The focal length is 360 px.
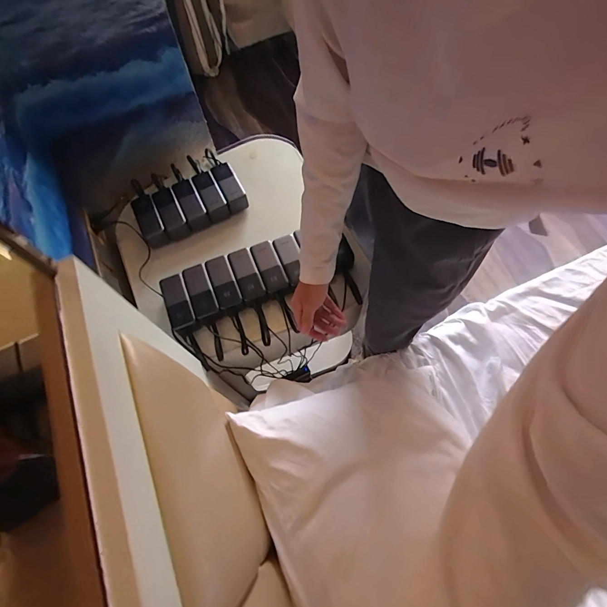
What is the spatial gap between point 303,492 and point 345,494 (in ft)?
0.22

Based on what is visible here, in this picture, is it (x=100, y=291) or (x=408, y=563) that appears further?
(x=408, y=563)

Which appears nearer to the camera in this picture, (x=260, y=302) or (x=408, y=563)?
(x=408, y=563)

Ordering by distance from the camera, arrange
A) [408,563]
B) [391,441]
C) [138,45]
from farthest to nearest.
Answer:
[138,45]
[391,441]
[408,563]

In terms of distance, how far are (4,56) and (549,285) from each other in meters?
1.23

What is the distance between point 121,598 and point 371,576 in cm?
37.8

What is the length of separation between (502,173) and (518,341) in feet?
2.29

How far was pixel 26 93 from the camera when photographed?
70.3 cm

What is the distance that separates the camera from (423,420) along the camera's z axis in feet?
2.26

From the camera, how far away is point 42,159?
0.70 meters

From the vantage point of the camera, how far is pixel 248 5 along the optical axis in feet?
5.25

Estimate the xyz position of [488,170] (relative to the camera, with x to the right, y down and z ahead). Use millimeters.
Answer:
(127, -91, 246)

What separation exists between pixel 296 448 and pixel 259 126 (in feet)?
4.95

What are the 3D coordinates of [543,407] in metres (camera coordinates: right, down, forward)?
(0.160, 0.069, 0.239)

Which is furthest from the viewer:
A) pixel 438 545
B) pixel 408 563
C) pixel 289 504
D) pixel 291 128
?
pixel 291 128

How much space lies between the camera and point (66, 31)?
0.69m

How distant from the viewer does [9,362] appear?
793 millimetres

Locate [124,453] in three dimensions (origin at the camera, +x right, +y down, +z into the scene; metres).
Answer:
(-0.164, 0.138, 0.329)

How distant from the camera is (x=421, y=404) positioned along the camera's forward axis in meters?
0.72

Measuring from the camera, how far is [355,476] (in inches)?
23.67

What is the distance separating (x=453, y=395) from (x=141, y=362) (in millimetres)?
625

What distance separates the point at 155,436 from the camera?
40.2cm

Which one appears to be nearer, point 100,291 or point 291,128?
point 100,291
